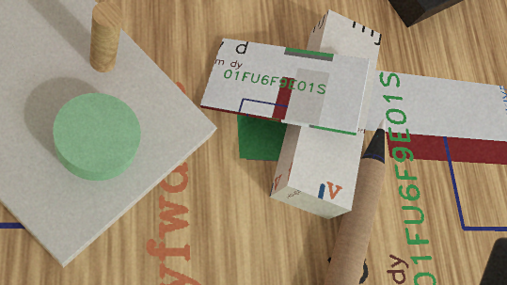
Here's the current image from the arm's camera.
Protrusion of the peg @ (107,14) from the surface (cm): 4.2
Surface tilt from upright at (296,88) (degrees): 66
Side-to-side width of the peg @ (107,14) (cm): 1.4
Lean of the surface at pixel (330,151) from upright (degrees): 90
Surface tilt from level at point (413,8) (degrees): 90
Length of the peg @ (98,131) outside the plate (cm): 1.5
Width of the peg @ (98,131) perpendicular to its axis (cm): 4.1
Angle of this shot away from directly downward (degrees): 30
